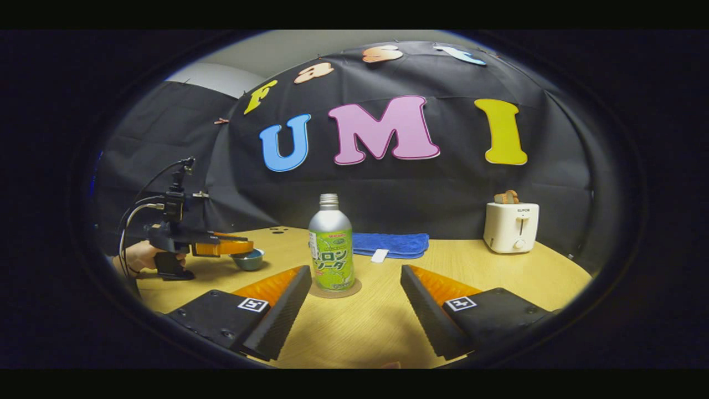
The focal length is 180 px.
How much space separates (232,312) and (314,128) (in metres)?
0.745

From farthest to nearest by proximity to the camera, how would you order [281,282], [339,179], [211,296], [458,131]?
[339,179] → [458,131] → [281,282] → [211,296]

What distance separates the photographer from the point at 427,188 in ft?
1.745

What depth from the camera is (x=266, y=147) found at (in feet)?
2.466

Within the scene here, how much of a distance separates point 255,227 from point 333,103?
2.426 ft

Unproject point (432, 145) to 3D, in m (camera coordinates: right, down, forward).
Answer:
(0.249, -0.248, 0.480)

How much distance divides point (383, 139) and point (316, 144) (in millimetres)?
272

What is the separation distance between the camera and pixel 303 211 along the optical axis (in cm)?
77.3

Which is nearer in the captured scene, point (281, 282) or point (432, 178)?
point (281, 282)

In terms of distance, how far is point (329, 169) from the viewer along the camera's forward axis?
66.6cm

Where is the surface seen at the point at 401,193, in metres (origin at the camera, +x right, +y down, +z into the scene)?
(0.167, -0.088, 0.573)

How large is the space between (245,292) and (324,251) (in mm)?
156

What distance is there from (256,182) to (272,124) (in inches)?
13.04

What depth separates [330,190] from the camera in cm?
69.0

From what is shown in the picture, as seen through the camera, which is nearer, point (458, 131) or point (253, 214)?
point (458, 131)

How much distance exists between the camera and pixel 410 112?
1.552 feet

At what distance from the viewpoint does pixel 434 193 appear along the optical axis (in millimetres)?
526

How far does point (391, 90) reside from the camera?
472 mm

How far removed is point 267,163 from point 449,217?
81.8cm

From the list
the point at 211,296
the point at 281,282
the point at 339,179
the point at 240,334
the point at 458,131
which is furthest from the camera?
the point at 339,179

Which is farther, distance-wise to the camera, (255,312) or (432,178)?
(432,178)

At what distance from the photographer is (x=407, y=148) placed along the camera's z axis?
0.520 metres

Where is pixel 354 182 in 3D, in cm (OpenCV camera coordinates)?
(1.3, -14.1, 63.6)
